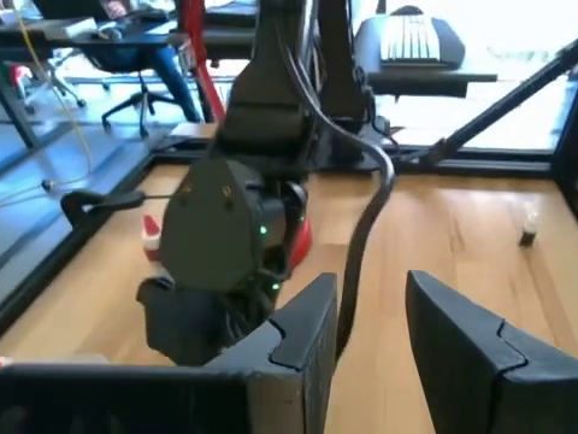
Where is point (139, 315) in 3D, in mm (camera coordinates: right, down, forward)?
(-179, 118, 485)

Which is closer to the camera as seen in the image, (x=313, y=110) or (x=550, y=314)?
(x=313, y=110)

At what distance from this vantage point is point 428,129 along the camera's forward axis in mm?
782

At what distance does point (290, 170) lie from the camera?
0.281m

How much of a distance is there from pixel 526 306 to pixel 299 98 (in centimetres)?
36.0

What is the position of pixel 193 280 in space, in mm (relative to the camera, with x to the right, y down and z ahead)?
(-57, 38, 242)

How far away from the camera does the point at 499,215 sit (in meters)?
0.563

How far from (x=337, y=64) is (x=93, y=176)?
2.394 metres

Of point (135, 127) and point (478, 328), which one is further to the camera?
point (135, 127)

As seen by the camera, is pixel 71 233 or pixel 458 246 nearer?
pixel 458 246

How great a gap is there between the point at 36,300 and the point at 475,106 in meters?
0.907

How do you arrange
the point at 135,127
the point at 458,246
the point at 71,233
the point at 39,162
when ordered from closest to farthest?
1. the point at 458,246
2. the point at 71,233
3. the point at 39,162
4. the point at 135,127

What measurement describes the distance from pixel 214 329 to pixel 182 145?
23.61 inches

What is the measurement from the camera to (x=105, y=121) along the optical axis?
319.5 cm

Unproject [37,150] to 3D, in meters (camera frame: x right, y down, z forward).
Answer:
(-1.766, -0.473, 2.921)

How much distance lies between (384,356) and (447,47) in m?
0.854

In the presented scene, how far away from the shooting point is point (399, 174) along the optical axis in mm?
675

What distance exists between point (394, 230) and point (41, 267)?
1.595 ft

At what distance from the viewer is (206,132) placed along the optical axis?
825 millimetres

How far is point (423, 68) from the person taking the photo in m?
0.891

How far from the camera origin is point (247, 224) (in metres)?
0.227

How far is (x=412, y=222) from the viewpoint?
0.568 metres

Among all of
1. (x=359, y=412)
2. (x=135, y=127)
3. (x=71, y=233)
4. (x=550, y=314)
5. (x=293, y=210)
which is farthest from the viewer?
(x=135, y=127)
